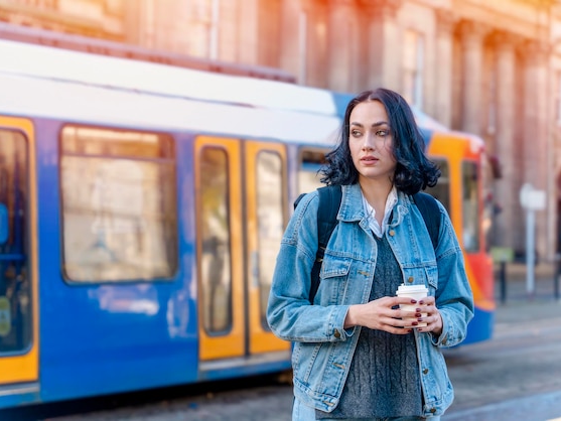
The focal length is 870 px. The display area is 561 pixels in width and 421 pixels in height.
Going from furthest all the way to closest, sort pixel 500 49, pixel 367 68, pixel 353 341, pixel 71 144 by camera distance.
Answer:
pixel 500 49, pixel 367 68, pixel 71 144, pixel 353 341

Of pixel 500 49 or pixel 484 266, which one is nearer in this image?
pixel 484 266

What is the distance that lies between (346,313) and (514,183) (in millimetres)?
30924

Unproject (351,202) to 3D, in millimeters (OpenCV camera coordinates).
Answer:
(229, -25, 2838)

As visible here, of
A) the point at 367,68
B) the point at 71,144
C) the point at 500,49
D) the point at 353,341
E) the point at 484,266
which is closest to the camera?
the point at 353,341

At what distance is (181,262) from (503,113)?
25305mm

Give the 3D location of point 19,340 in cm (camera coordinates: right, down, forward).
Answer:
(-210, 105, 705)

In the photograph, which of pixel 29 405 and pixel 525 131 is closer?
pixel 29 405

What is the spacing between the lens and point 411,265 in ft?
9.02

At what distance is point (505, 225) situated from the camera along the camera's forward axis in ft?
103

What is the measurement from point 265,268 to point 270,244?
10.2 inches

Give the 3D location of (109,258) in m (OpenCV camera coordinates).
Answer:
(-1.51, 0.42, 7.71)

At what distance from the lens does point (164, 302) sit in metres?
8.00

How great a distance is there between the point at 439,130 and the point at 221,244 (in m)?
3.63

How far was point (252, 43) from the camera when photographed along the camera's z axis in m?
22.2

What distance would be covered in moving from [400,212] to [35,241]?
16.4 feet

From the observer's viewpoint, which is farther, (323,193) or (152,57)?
(152,57)

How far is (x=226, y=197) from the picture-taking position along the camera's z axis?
8.60 metres

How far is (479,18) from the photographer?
98.3ft

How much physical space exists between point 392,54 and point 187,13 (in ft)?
25.1

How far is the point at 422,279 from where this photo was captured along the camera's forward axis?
275 cm

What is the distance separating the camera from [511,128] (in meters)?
32.0

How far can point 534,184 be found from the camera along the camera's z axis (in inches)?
1278
